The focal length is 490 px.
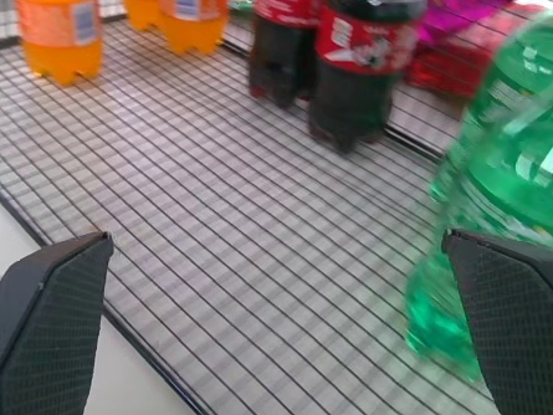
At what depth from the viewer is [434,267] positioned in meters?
0.225

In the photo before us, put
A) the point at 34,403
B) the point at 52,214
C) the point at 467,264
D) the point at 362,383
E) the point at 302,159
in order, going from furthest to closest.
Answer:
1. the point at 302,159
2. the point at 52,214
3. the point at 362,383
4. the point at 467,264
5. the point at 34,403

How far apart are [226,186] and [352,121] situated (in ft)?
0.330

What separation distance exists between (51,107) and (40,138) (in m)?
0.041

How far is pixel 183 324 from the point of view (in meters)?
0.243

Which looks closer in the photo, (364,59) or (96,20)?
(364,59)

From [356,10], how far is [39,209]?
0.732ft

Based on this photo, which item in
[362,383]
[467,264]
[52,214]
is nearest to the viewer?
[467,264]

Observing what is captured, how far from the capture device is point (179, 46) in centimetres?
44.0

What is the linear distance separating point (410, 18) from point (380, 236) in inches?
5.26

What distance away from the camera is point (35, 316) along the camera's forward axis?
6.4 cm

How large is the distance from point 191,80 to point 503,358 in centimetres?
38.0

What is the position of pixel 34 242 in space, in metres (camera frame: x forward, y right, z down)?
(0.263, -0.136, 0.020)

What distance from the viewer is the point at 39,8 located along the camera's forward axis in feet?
1.103

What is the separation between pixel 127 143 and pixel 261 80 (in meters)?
0.116

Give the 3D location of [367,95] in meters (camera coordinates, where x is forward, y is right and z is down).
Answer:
(0.336, 0.060, -0.075)

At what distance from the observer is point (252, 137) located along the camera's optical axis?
37.4 cm

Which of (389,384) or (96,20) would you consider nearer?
(389,384)

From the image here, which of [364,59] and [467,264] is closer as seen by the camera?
[467,264]

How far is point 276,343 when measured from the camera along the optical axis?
0.806ft

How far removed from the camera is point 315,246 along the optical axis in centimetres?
30.1

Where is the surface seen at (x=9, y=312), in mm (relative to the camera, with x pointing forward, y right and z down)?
(63, -36, 14)

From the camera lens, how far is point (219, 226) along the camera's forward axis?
0.981 ft
